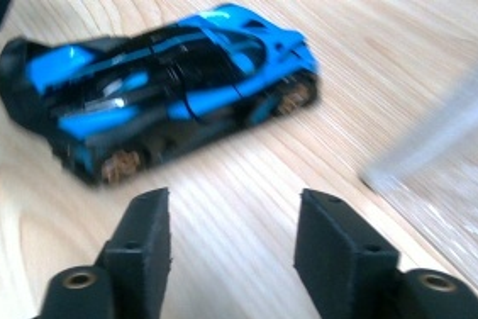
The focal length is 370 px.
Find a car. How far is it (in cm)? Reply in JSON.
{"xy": [127, 99], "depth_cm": 14.9}
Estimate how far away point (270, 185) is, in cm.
16.4
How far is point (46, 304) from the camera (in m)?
0.061
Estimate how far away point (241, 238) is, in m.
0.148
